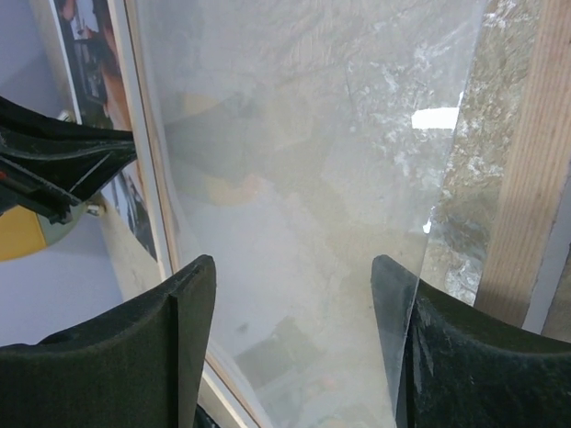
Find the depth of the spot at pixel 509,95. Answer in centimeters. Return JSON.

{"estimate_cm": 11.4}

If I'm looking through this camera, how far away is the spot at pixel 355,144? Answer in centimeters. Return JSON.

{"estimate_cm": 17.0}

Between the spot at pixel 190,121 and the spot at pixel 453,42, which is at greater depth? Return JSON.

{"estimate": "spot at pixel 190,121"}

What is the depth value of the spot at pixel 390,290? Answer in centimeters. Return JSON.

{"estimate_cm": 12.0}

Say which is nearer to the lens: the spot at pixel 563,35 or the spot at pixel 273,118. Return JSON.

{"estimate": "spot at pixel 563,35"}

